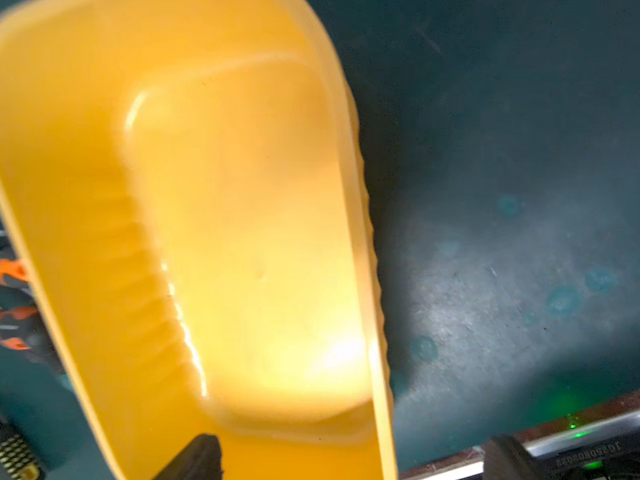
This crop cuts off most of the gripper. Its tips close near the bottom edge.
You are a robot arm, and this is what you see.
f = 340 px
Which way and how far, horizontally and vertically, to line the fingers up with the yellow box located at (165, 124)? Answer in a sentence.
Lining up the fingers on the yellow box means moving them 10.6 cm to the left and 6.9 cm up.
Side offset from my fingertips to the screwdriver located at (7, 454)? Answer in a sentence.
The lateral shift required before the jaws line up with the screwdriver located at (7, 454) is 31.8 cm to the left.
How far past the fingertips, in the pointing direction, is the yellow box? Answer in a sentence.
Ignoring sideways offset, the yellow box is ahead of the fingertips along the tool axis by 14.7 cm.
